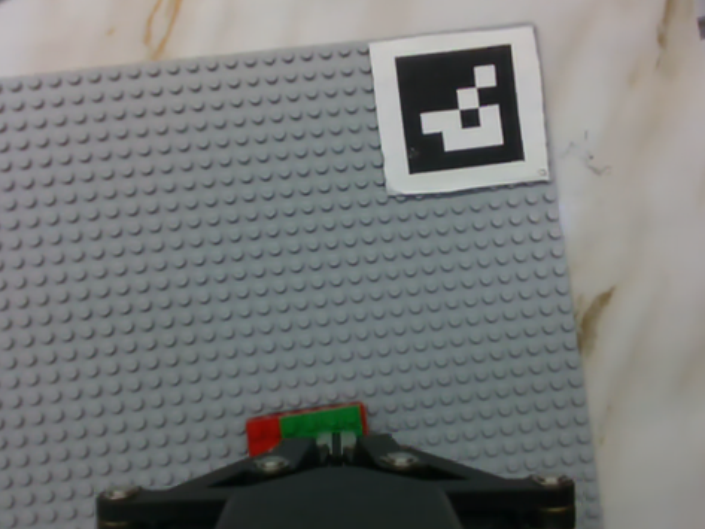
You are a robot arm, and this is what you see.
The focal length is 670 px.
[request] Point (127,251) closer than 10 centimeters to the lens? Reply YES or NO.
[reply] NO
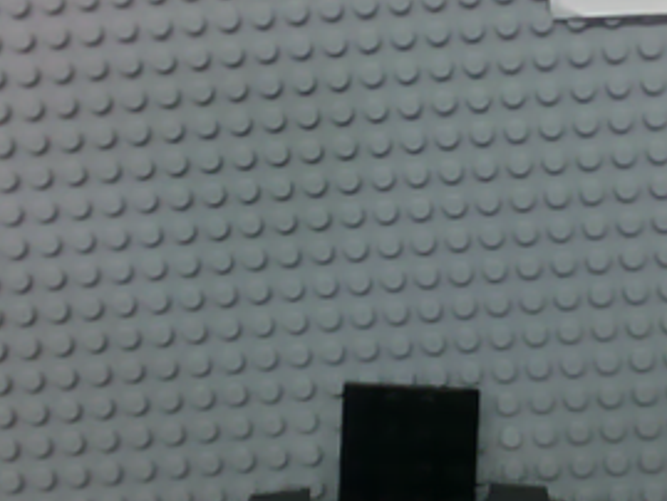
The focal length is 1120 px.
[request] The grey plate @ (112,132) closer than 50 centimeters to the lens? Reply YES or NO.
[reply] YES
